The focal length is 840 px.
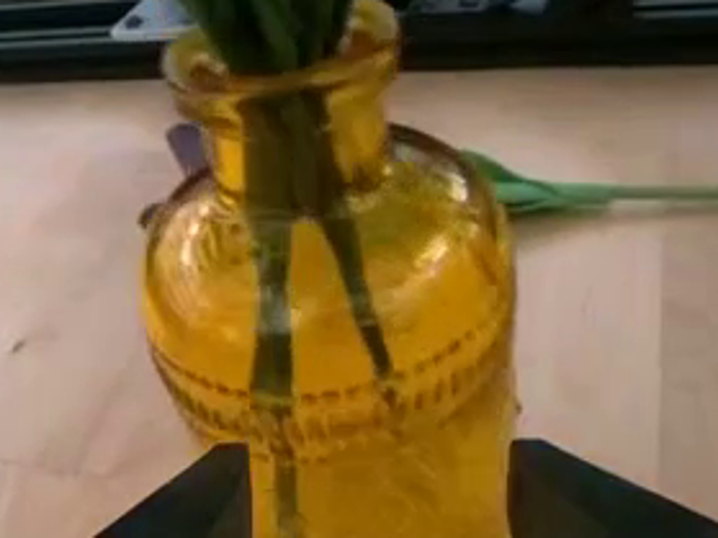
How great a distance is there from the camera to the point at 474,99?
362 mm

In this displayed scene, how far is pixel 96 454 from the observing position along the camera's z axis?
0.228m

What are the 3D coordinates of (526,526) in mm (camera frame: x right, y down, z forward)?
(20, 30, 97)

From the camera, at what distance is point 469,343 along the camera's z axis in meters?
0.129

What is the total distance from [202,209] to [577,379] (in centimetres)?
13.4

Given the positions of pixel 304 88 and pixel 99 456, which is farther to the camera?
pixel 99 456

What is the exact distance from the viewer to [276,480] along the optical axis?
0.137 m

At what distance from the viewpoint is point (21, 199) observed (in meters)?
0.350

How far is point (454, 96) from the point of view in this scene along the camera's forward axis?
14.43 inches

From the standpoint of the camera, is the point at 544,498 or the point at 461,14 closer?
the point at 544,498

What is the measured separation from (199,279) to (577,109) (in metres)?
0.248

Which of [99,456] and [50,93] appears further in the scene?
[50,93]

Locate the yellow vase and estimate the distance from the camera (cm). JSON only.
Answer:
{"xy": [330, 351], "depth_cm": 12.3}

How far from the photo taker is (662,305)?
247mm

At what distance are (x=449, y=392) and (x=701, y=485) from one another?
98 millimetres

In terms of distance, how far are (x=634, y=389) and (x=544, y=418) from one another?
2.5cm

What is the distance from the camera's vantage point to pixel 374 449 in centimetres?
13.2

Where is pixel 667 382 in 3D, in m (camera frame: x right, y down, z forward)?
(0.081, 0.030, 0.223)
